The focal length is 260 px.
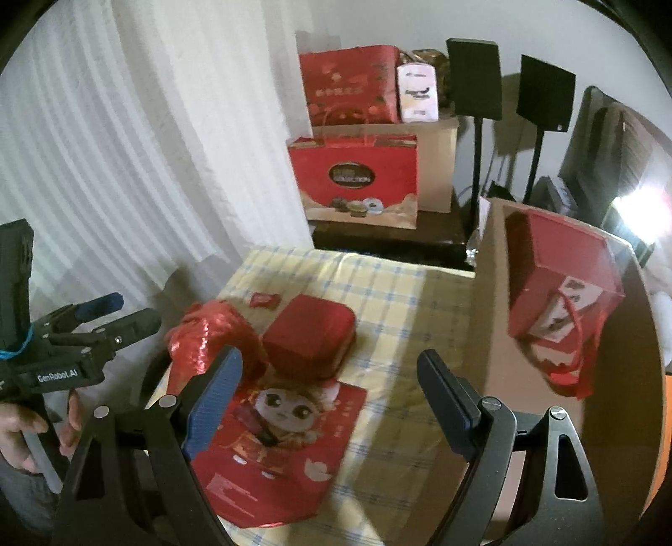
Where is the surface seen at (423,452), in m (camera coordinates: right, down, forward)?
(0.090, 0.168, 0.197)

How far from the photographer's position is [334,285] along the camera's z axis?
355 millimetres

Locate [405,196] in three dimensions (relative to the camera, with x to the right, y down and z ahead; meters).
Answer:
(0.184, -0.203, 0.595)

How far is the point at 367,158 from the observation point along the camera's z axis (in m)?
0.548

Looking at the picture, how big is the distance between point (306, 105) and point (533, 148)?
0.829m

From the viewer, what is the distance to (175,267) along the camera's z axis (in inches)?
17.94

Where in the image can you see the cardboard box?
(619, 413)

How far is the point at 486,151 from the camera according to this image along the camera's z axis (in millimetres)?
769

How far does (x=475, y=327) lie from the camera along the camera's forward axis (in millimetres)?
230

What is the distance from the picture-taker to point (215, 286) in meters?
0.546

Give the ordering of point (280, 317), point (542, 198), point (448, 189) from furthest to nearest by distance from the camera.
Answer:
1. point (542, 198)
2. point (448, 189)
3. point (280, 317)

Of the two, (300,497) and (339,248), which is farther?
(339,248)

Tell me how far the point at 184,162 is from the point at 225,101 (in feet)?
0.403

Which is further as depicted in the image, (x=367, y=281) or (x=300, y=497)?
(x=367, y=281)

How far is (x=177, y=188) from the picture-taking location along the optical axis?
0.358 meters

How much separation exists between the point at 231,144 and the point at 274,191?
0.152m

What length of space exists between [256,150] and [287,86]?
26.3 cm

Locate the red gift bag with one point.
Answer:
[563, 290]

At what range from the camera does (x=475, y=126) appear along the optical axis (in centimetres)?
58.0
